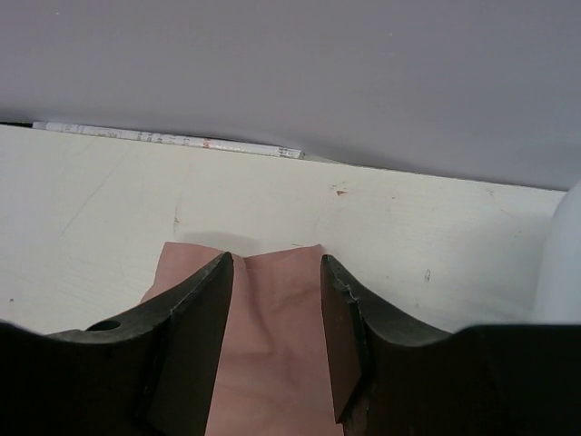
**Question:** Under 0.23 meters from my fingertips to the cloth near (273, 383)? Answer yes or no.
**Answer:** Yes.

